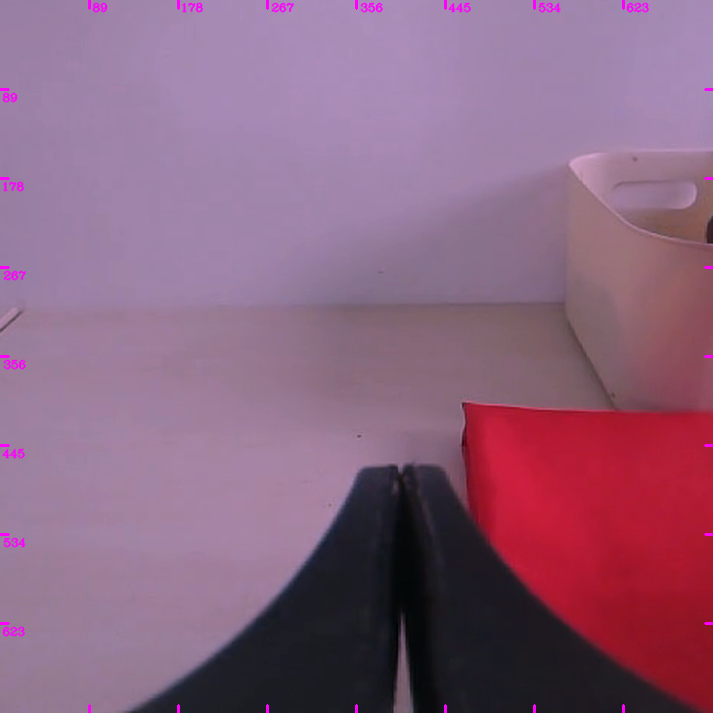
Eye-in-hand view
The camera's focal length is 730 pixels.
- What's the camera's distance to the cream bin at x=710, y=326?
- 46.6 cm
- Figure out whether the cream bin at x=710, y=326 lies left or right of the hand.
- right
